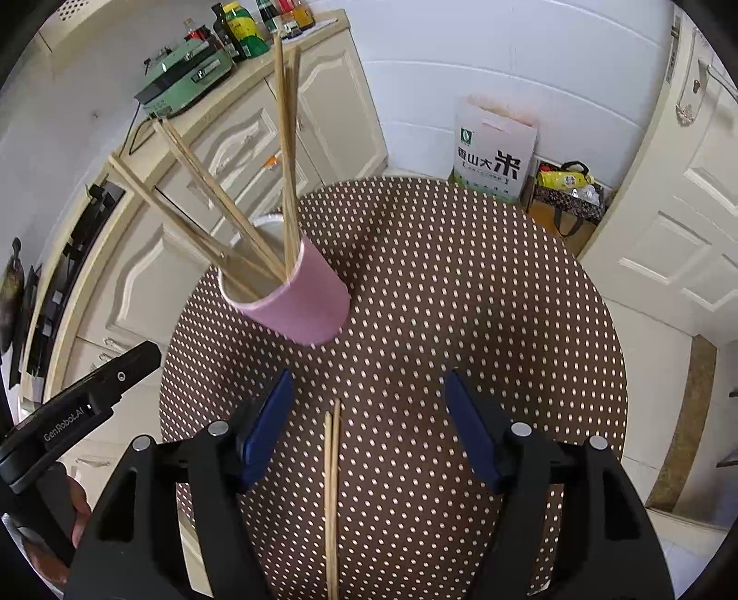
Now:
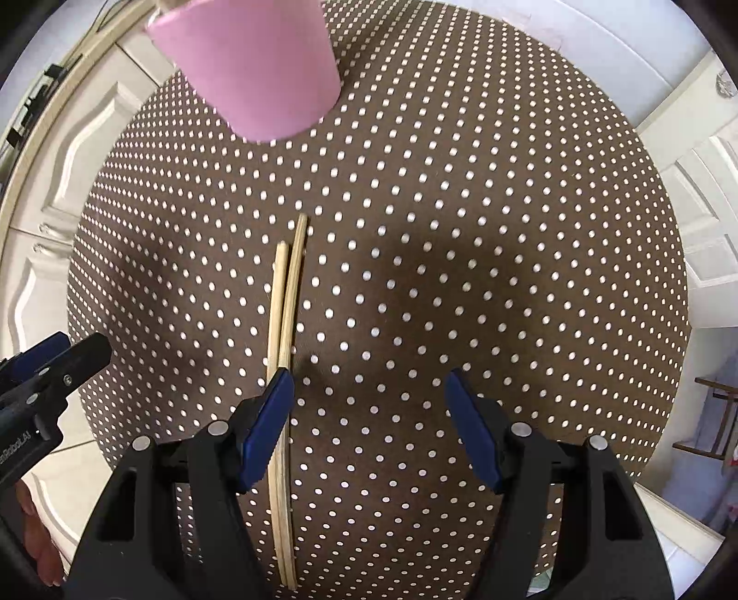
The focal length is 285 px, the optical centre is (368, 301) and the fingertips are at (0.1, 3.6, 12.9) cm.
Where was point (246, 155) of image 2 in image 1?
[297, 353]
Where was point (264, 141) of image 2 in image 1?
[307, 344]
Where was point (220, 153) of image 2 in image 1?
[279, 347]
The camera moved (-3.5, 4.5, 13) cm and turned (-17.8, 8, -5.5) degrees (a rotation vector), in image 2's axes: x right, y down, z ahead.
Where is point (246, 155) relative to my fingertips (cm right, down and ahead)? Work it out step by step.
Same point in image 1: (297, 353)
Lens distortion: too large to triangulate
Estimated depth ≈ 13.5 cm
Right of the camera ≈ -6.9 cm
Down from the camera ≈ -8.2 cm
From the fingertips = (right, down, depth) - fingertips = (-6.9, -8.2, 13.5) - (0.1, 3.6, 12.9) = (-7.0, -11.8, 0.6) cm
Is that point where the fingertips would close? no
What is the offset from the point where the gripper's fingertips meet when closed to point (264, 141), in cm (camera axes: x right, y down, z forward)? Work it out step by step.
Same point in image 1: (307, 344)
Lens distortion: too large to triangulate
Estimated depth ≈ 13.5 cm
Right of the camera ≈ -5.9 cm
Down from the camera ≈ -9.1 cm
From the fingertips = (right, down, depth) - fingertips = (-5.9, -9.1, 13.5) - (0.1, 3.6, 12.9) = (-6.0, -12.7, 0.6) cm
Is that point where the fingertips would close? no
